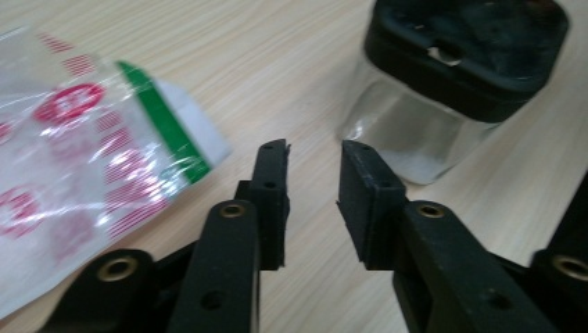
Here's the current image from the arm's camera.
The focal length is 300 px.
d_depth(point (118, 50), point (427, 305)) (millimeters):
152
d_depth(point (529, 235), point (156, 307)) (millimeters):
114
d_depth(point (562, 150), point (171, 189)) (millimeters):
83
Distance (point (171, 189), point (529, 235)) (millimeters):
197
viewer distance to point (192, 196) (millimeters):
170
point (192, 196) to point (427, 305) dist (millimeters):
136
